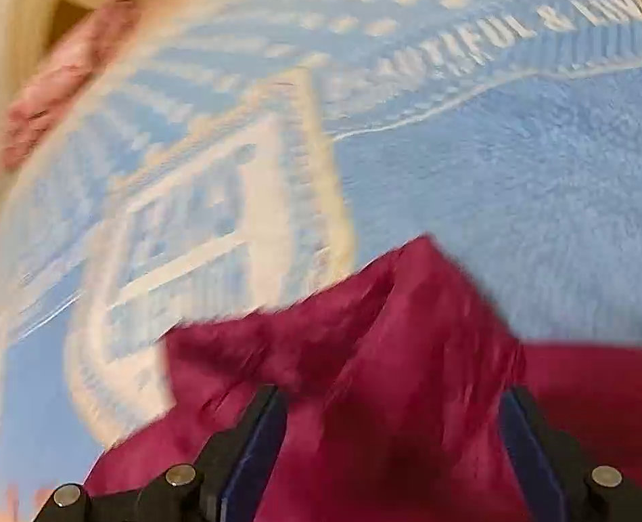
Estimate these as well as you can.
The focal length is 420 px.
I'd like the distance from the camera to the spot at 474,370. Measure in centimeters.
15.6 centimeters

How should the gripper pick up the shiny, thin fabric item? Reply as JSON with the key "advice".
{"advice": "Pinch a raised fold between the fingers, grip firmly enough that it doesn't slip, and lift slowly to avoid snagging."}

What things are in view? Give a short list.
Dark red fabric item, blue patterned blanket or towel, pinkish-red cloth, black gripper fingers

Out of the jacket at pixel 421,495 and the spot at 168,296, which is closer in?
the jacket at pixel 421,495

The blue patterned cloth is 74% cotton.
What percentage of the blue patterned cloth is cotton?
74%

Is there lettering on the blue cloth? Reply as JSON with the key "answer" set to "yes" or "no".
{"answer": "yes"}

